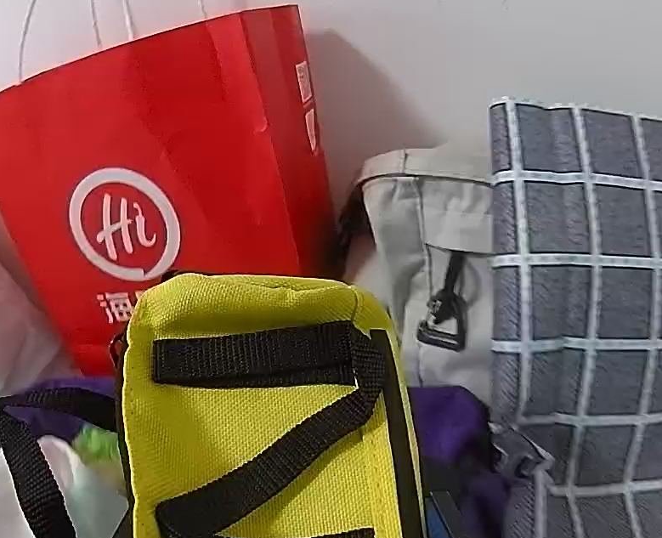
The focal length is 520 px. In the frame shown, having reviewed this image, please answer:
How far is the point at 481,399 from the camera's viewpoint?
1.044ft

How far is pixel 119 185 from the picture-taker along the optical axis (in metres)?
0.315

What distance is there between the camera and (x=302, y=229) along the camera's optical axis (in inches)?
13.38

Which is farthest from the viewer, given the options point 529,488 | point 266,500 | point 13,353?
point 13,353

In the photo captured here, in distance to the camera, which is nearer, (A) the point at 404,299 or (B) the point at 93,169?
(B) the point at 93,169

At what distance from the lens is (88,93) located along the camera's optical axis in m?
0.287

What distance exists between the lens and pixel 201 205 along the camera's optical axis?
31.6 cm

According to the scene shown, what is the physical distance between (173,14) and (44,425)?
0.339 m

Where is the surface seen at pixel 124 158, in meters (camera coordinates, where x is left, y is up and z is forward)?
(0.126, 0.073, 0.305)

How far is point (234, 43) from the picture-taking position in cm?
26.8

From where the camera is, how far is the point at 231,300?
0.407 ft

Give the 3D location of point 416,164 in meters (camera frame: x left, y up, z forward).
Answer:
(-0.051, 0.063, 0.307)

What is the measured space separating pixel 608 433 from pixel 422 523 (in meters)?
0.202

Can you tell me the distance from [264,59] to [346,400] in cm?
23.1

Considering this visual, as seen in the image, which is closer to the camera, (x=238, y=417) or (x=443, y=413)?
(x=238, y=417)

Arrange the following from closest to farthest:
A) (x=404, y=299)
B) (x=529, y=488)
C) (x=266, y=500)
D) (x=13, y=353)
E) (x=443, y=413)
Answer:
(x=266, y=500) → (x=529, y=488) → (x=443, y=413) → (x=404, y=299) → (x=13, y=353)

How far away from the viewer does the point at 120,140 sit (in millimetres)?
300

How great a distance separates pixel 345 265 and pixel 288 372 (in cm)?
26.4

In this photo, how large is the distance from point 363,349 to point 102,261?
279 millimetres

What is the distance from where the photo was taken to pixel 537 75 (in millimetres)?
365

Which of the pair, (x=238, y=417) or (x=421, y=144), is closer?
(x=238, y=417)

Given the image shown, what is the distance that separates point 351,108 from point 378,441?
0.329 metres

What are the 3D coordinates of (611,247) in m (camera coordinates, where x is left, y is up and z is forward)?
(-0.143, 0.016, 0.242)
